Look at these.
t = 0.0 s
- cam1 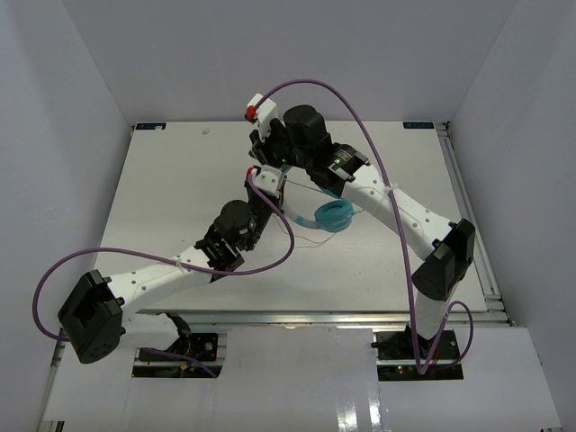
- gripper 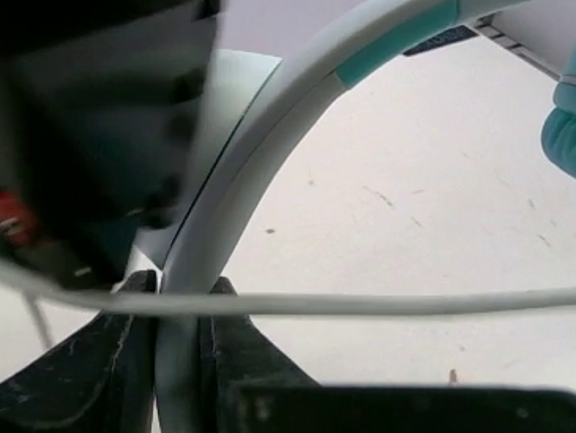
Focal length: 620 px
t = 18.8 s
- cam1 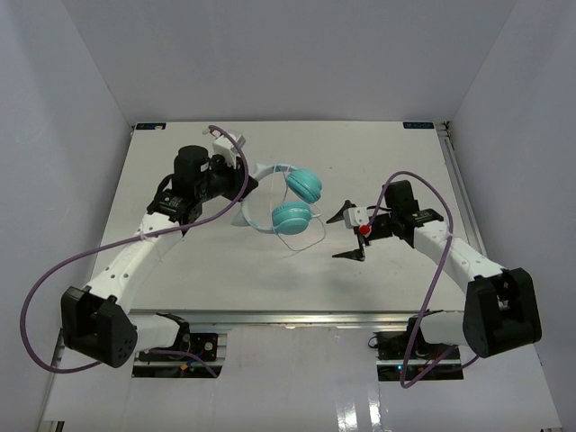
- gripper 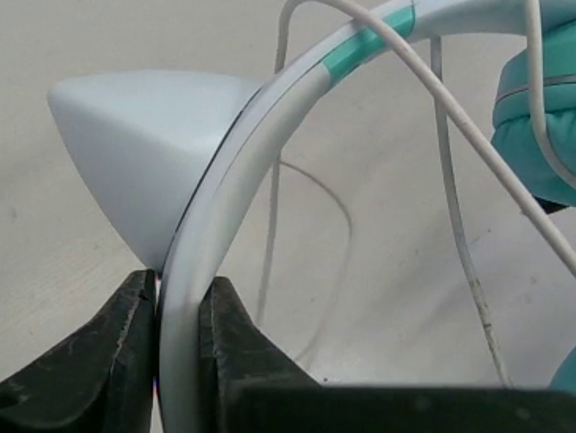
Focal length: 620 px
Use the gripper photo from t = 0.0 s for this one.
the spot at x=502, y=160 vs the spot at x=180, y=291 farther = the spot at x=502, y=160
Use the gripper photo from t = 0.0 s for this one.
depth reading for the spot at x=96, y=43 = 2.3 in
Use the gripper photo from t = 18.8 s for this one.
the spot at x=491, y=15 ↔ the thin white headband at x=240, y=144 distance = 2.5 in
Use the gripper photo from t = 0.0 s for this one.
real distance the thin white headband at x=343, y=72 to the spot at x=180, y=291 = 2.1 in
